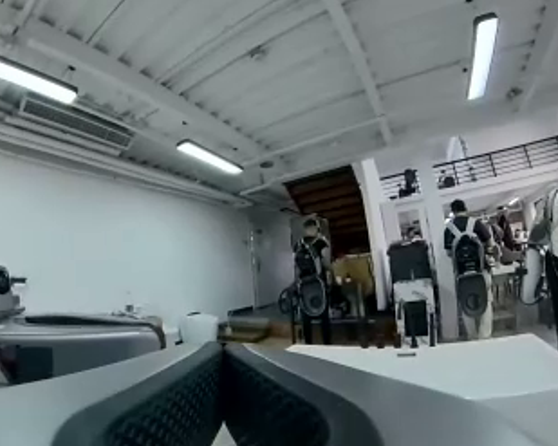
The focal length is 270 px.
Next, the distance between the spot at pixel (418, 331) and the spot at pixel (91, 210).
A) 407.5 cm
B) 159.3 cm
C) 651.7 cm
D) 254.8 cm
A)
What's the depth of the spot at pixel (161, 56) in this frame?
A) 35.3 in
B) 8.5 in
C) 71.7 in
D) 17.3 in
C)
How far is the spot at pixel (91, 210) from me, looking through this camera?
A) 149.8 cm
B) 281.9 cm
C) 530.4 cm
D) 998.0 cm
B)
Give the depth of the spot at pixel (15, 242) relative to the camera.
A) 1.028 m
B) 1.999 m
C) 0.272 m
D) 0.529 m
B)
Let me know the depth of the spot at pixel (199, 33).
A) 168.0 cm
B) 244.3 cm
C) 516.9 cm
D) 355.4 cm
A)
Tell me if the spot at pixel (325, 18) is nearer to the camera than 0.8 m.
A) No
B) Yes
A)
